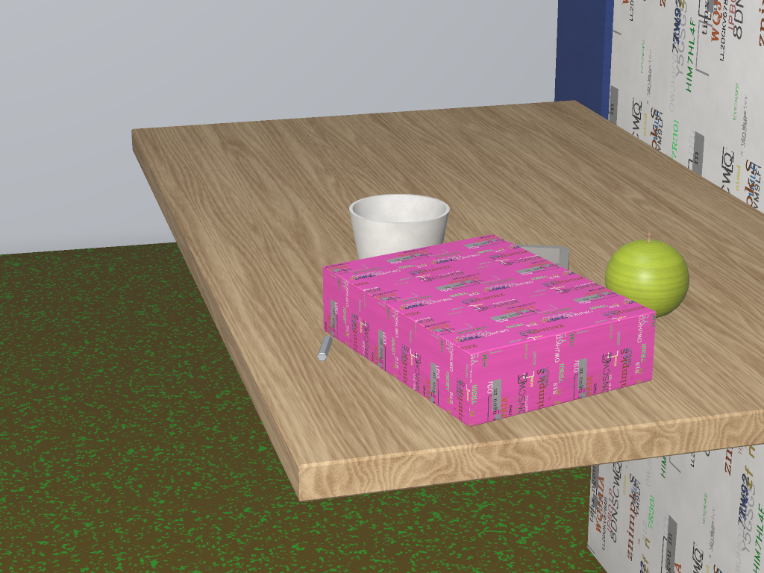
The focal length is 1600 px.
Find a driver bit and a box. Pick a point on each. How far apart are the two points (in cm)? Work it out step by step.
Driver bit: at (324, 348), depth: about 132.9 cm
Box: at (488, 327), depth: about 123.0 cm
Difference in the image plane: about 13.1 cm
Depth difference = 132.9 - 123.0 = 9.9 cm
Distance = sqrt(difference in the image plane^2 + depth difference^2) = sqrt(13.1^2 + 9.9^2) = 16.4 cm
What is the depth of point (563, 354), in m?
1.226
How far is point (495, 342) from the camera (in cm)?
120.0
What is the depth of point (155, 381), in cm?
307.4
